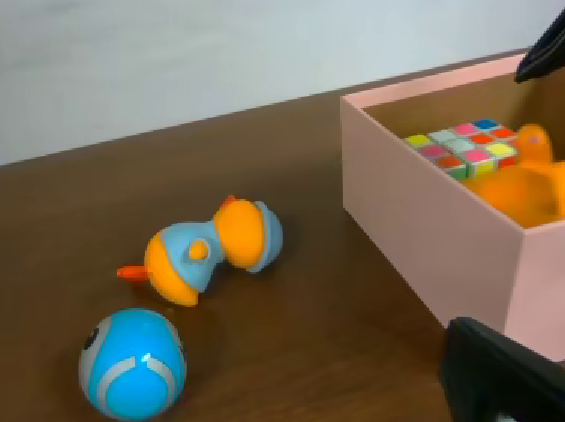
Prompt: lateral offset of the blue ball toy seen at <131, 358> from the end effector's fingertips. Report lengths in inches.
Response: Left 1.6 in

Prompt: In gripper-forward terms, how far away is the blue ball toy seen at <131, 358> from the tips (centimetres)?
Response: 11.1 cm

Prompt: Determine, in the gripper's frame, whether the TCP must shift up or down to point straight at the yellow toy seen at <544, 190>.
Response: Down

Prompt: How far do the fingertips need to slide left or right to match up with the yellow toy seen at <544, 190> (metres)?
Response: Right 0.204 m

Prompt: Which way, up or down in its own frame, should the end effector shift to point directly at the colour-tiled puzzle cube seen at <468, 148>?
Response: Down

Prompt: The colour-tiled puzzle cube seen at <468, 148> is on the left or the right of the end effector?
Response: Right

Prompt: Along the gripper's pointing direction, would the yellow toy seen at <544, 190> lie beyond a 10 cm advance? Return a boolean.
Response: True

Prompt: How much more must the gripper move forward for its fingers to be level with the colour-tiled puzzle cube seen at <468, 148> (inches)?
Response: 10.3 in

